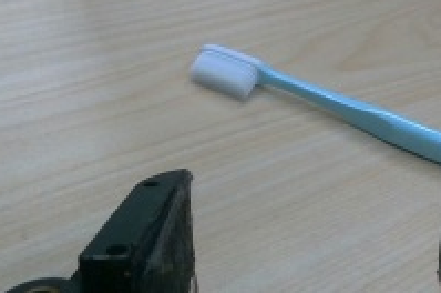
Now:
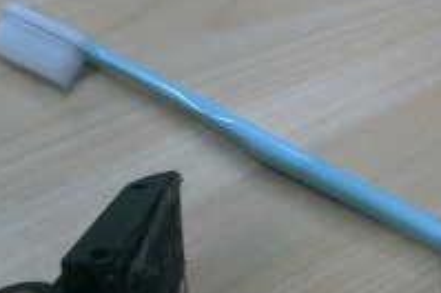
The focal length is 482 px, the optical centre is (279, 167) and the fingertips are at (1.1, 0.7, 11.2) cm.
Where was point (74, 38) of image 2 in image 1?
[254, 61]
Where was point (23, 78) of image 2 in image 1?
[212, 93]
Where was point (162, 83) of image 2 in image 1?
[319, 90]
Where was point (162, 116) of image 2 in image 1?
[317, 119]
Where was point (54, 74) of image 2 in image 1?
[238, 86]
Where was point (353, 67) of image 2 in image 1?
out of view
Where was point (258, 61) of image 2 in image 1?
[378, 89]
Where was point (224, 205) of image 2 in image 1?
[361, 180]
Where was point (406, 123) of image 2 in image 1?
out of view
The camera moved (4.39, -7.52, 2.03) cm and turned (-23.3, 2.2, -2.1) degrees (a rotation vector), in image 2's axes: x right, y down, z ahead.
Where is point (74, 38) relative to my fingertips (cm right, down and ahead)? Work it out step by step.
Match in image 1: (254, 61)
Lens distortion: small
Without the rotation = (254, 61) rotated by (23.3, -2.2, 2.1) degrees = (237, -182)
Disparity in y = -182 - 38 = -220 px
Pixels from centre = -182 - 167 = -349 px
Depth = (focal length * move down - pixels from centre * move ahead) / disparity = (482 * (-7.52) - (-349) * 2.03) / (-220) = (-3624.64 - (-708.47)) / (-220) = -2916.17 / (-220) = 13.3 cm
Right of the camera = (x - centre x) * depth / focal length = (74 - 279) * 13.3 / 482 = -5.7 cm
Down from the camera = (y - centre y) * depth / focal length = (38 - 167) * 13.3 / 482 = -3.6 cm
From the fingertips = (right, down, depth) - fingertips = (-5.7, -3.6, 13.3) - (1.1, 0.7, 11.2) = (-6.8, -4.3, 2.1) cm
Between the fingers? no
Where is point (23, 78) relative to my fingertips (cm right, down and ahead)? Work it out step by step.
Match in image 1: (212, 93)
Lens distortion: small
Without the rotation = (212, 93) rotated by (23.3, -2.2, 2.1) degrees = (187, -139)
Disparity in y = -139 - 78 = -217 px
Pixels from centre = -139 - 167 = -306 px
Depth = (focal length * move down - pixels from centre * move ahead) / disparity = (482 * (-7.52) - (-306) * 2.03) / (-217) = (-3624.64 - (-621.18)) / (-217) = -3003.46 / (-217) = 13.8 cm
Right of the camera = (x - centre x) * depth / focal length = (23 - 279) * 13.8 / 482 = -7.3 cm
Down from the camera = (y - centre y) * depth / focal length = (78 - 167) * 13.8 / 482 = -2.5 cm
From the fingertips = (right, down, depth) - fingertips = (-7.3, -2.5, 13.8) - (1.1, 0.7, 11.2) = (-8.4, -3.2, 2.6) cm
Between the fingers? no
